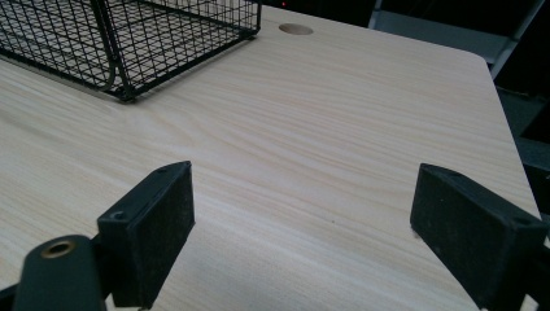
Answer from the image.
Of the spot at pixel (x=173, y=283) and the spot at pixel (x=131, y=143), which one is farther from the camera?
spot at pixel (x=131, y=143)
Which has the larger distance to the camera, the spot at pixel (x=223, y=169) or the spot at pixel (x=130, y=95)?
spot at pixel (x=130, y=95)
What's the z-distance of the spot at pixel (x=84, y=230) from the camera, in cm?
14
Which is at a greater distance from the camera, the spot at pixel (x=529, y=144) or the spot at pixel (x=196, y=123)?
spot at pixel (x=529, y=144)
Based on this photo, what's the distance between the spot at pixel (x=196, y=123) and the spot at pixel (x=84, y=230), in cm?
10
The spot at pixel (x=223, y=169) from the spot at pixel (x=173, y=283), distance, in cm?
7
